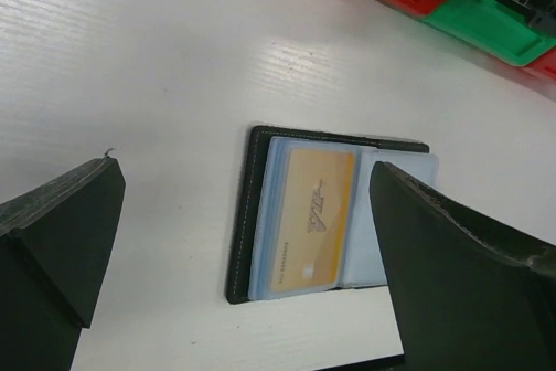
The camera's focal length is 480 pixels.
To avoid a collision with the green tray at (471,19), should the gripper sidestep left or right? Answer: left
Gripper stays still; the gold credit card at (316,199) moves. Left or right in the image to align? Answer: left
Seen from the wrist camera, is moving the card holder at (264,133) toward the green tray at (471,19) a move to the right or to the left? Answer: right
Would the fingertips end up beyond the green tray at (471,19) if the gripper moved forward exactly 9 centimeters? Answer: no
